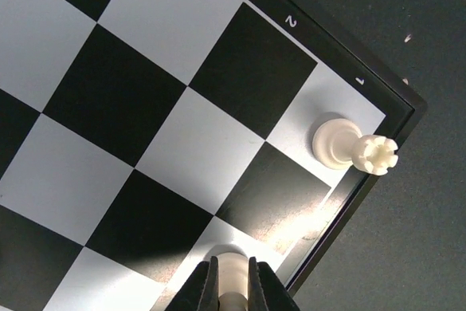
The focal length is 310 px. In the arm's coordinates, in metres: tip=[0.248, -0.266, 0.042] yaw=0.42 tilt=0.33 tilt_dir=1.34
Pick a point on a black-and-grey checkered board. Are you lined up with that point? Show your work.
Black-and-grey checkered board: at (148, 109)
Where the gripper would land: (234, 278)
Offset right in the image ≈ -0.024 m
Offset up in the image ≈ 0.050 m
Image right, in the arm's axes = (cos(yaw), sin(yaw)) = (cos(0.42), sin(0.42)) = (0.913, 0.408)
Image up, in the arm's axes = (-sin(yaw), cos(yaw)) = (-0.408, 0.913)
Move = offset right × image right + offset up × image up = -0.024 × (0.913, 0.408) + 0.050 × (-0.408, 0.913) = (-0.042, 0.036) m
Target = tip + move = (0.248, -0.266) + (-0.042, 0.036) = (0.206, -0.230) m
Length of the move = √((-0.042)² + 0.036²) = 0.055 m
Lined up (within 0.02 m)? 0.055 ≥ 0.02, so no
